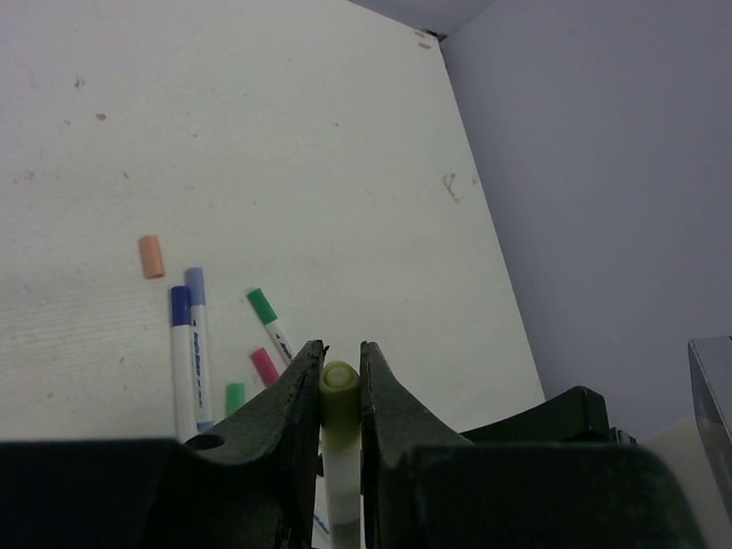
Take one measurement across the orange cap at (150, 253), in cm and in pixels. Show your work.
True size ≈ 3.1 cm
Opposite edges: (148, 236), (154, 277)
Apparent size = √((154 − 148)² + (277 − 236)²) = 41 px
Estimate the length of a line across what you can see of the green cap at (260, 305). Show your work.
True size ≈ 3.0 cm
Opposite edges: (252, 291), (270, 321)
Apparent size = √((270 − 252)² + (321 − 291)²) = 35 px
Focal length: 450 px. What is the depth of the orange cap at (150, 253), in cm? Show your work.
Depth = focal length × true size ÷ apparent size = 450 × 3.1 ÷ 41 = 34.0 cm
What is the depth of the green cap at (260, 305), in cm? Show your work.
Depth = focal length × true size ÷ apparent size = 450 × 3.0 ÷ 35 = 38.6 cm
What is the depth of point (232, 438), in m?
0.076
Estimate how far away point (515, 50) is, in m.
0.701
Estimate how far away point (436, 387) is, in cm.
51.6
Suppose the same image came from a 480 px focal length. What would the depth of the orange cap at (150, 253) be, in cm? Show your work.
Depth = focal length × true size ÷ apparent size = 480 × 3.1 ÷ 41 = 36.3 cm
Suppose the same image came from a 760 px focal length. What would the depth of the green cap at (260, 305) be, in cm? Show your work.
Depth = focal length × true size ÷ apparent size = 760 × 3.0 ÷ 35 = 65.1 cm
